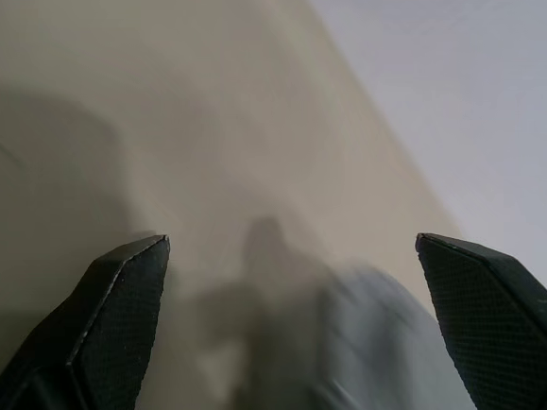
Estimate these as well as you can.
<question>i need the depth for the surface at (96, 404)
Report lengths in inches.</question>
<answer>2.4</answer>
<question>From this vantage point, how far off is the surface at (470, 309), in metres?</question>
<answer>0.078</answer>
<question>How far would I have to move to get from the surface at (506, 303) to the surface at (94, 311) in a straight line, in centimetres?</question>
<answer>7.2</answer>
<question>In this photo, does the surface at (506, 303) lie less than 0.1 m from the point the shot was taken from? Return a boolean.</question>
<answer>true</answer>
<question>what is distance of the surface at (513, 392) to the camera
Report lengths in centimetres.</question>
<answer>6.7</answer>
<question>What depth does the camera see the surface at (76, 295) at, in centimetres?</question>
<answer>6.6</answer>
